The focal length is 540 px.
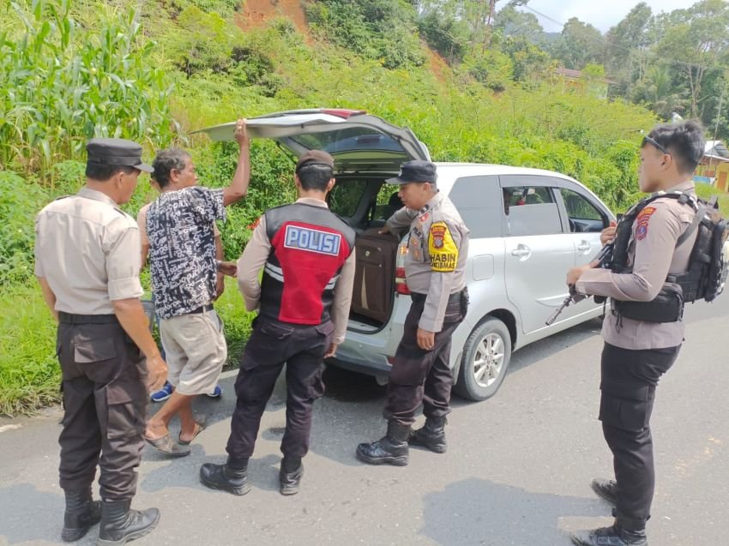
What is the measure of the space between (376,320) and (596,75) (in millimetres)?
31315

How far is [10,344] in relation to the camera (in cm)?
385

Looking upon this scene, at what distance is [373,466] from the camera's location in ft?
10.7

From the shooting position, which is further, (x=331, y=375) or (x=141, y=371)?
(x=331, y=375)

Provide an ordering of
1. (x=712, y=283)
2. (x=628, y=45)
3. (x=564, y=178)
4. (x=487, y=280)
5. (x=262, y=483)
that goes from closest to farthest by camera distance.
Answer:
(x=712, y=283) < (x=262, y=483) < (x=487, y=280) < (x=564, y=178) < (x=628, y=45)

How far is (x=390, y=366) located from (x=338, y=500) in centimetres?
95

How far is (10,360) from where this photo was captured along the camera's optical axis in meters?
3.65

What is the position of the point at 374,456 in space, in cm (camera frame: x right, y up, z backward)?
(6, -111, -328)

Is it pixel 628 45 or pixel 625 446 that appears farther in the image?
pixel 628 45

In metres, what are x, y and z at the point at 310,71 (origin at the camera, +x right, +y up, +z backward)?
(-1.52, 5.62, -15.12)

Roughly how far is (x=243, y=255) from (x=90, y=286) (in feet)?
2.53

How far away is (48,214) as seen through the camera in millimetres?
2301

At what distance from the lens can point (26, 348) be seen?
12.5 ft

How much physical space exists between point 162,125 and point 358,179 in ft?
9.67

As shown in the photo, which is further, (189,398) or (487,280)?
(487,280)

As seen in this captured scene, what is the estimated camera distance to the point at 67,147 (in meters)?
5.88

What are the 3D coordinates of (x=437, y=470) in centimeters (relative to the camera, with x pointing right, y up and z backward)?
(44, -118, -325)

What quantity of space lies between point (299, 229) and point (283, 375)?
6.98 feet

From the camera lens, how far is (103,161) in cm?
233

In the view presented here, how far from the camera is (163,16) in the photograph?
53.2ft

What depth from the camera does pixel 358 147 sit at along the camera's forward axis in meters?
3.84

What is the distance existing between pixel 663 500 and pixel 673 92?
166ft

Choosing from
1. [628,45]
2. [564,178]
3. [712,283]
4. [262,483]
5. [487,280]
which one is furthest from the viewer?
[628,45]
